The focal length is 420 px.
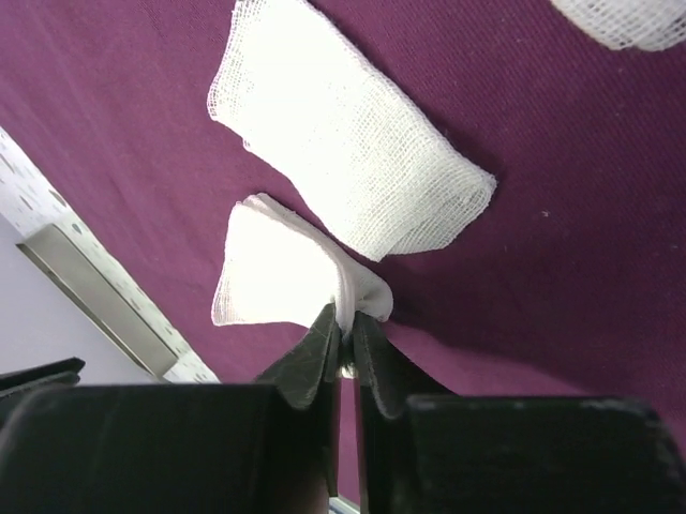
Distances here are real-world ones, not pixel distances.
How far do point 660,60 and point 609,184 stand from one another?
21mm

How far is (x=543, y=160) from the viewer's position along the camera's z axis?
0.08 meters

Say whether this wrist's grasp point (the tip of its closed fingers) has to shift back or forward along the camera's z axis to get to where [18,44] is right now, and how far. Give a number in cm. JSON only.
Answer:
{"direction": "forward", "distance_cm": 2.5}

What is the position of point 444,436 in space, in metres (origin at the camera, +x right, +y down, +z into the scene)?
(0.007, 0.013, 0.032)

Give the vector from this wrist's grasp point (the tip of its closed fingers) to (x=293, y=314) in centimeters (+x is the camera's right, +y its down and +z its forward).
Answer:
(-2.0, 0.1, 0.9)

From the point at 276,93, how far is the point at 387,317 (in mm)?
75

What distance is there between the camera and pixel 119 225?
0.863ft

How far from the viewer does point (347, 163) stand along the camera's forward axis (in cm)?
10.2

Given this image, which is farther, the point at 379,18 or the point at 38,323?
the point at 38,323

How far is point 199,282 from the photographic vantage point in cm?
24.3

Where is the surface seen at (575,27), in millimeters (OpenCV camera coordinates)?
(33, -34, 61)

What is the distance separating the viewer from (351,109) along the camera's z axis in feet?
0.30

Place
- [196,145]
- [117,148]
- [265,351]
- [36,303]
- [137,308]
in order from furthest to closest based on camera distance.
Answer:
[36,303] → [137,308] → [265,351] → [117,148] → [196,145]

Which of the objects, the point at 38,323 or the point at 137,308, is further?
the point at 38,323

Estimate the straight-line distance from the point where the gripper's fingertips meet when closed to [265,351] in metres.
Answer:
0.13

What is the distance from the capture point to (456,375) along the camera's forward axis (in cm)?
14.5

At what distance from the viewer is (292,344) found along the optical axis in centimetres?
22.1

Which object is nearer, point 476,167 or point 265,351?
point 476,167

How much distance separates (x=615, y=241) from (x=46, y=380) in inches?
17.72

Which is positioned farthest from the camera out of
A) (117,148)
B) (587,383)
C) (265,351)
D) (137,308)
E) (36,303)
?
(36,303)

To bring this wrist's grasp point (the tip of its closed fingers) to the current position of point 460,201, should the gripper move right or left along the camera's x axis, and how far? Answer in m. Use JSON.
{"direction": "right", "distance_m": 0.025}

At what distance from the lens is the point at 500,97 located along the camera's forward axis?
2.90 inches

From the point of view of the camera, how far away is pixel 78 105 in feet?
0.59

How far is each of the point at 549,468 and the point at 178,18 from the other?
126 millimetres

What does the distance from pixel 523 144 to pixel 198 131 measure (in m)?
0.10

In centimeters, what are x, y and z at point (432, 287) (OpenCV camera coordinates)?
(2.3, 0.7, 12.0)

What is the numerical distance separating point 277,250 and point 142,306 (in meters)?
0.33
